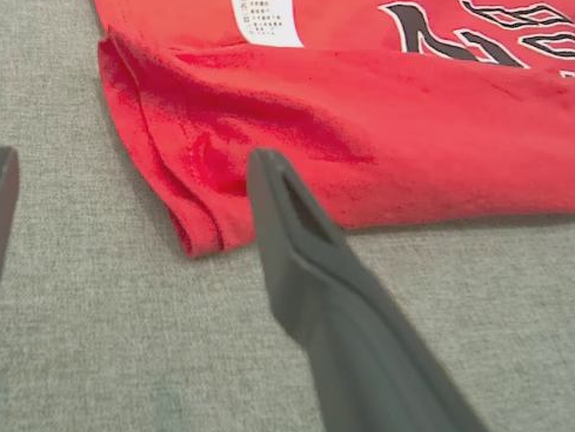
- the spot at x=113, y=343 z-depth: 159 millimetres
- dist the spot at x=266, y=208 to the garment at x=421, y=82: 170 millimetres
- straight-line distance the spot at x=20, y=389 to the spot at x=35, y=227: 48 millimetres
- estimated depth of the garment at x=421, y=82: 248 millimetres
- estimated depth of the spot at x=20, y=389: 142 millimetres
